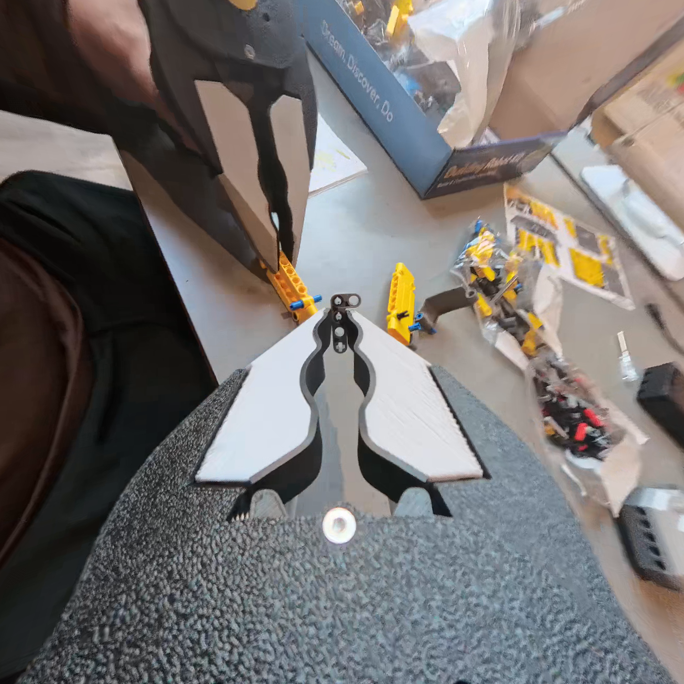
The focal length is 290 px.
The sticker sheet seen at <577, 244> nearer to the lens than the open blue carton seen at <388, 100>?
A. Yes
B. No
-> B
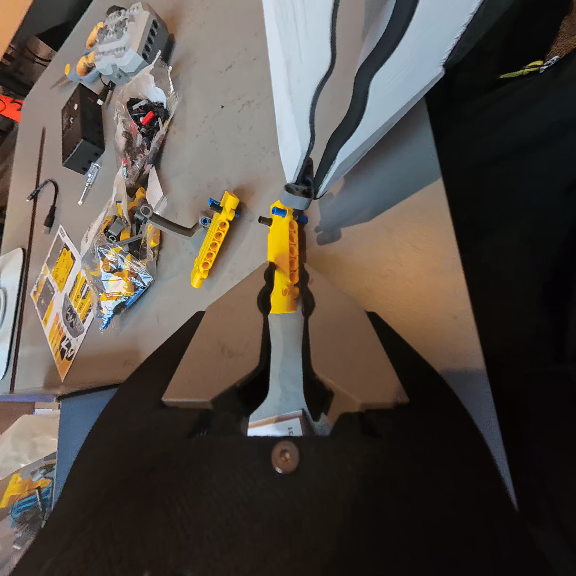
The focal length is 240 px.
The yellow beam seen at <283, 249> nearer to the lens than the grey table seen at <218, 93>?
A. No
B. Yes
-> B
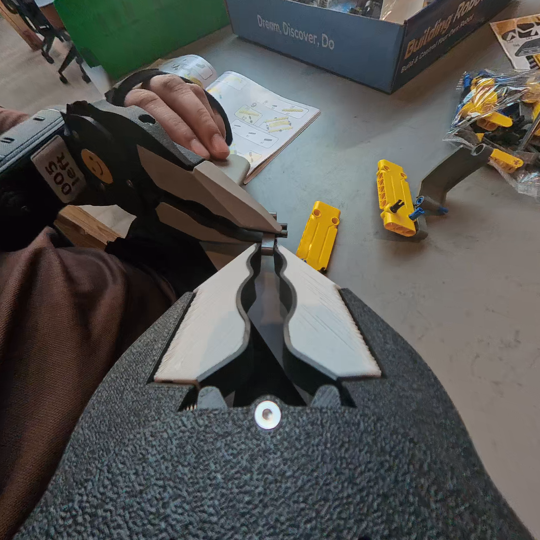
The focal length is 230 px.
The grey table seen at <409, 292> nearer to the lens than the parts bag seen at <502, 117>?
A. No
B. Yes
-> B
